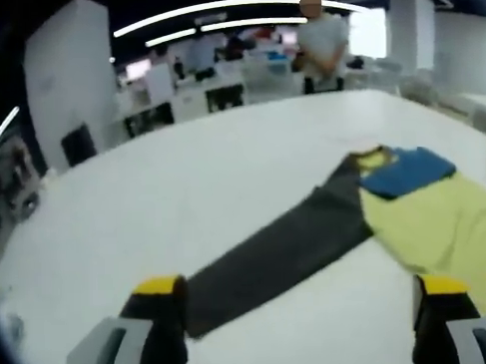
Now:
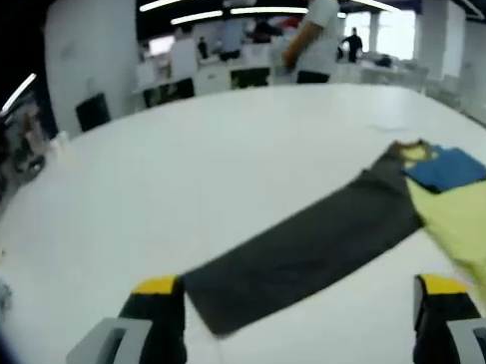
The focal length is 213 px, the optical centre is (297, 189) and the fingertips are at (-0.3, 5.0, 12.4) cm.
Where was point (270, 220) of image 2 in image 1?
[241, 236]
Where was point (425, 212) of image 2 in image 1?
[376, 221]
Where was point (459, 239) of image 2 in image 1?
[412, 243]
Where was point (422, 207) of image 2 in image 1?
[373, 216]
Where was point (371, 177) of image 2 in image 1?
[324, 192]
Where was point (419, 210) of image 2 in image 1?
[369, 220]
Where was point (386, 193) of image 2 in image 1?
[338, 207]
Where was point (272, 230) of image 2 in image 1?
[241, 246]
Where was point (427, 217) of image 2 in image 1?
[377, 226]
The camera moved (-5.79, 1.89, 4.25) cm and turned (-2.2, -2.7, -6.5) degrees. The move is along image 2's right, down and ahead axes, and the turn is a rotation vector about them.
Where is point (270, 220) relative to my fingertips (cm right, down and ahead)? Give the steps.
Same point in image 1: (241, 236)
Lens distortion: too large to triangulate
Depth ~ 27.9 cm
Right of the camera = (x - centre x) * depth / focal length = (270 - 297) * 27.9 / 213 = -3.5 cm
Down from the camera = (y - centre y) * depth / focal length = (220 - 189) * 27.9 / 213 = 4.1 cm
Offset = (right, down, depth) - fingertips = (-3.5, 4.1, 27.9) - (-0.3, 5.0, 12.4) = (-3.2, -0.9, 15.5) cm
Between the fingers? no
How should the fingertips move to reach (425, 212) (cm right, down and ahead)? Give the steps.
Same point in image 1: (376, 221)
Lens distortion: too large to triangulate
Depth ~ 27.7 cm
Right of the camera ~ 19.3 cm
Down from the camera ~ 3.6 cm
Offset = (right, down, depth) - fingertips = (19.3, 3.6, 27.7) - (-0.3, 5.0, 12.4) = (19.6, -1.4, 15.3) cm
Between the fingers? no
